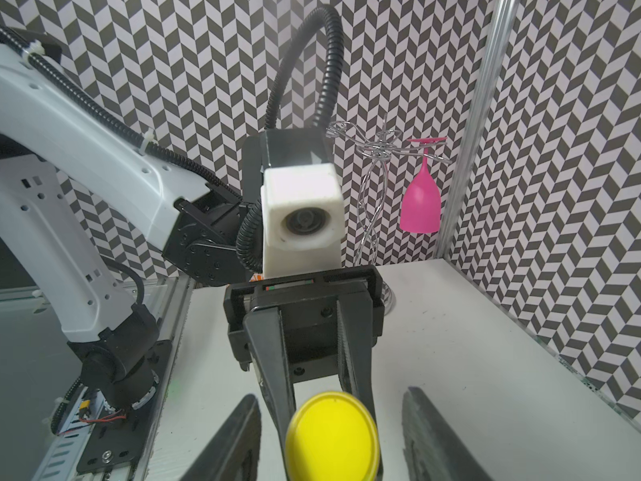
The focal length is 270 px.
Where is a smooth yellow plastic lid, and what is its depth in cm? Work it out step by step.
Position in the image: (331, 441)
Edge pixels: (286, 436), (377, 436)
Size in pixels = 377 - 286 = 91 px
Actual size ~ 3.2 cm
Depth = focal length * actual size / size in pixels = 270 * 3.2 / 91 = 9.5 cm
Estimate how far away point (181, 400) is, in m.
0.421
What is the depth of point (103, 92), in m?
0.503
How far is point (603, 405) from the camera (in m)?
0.467
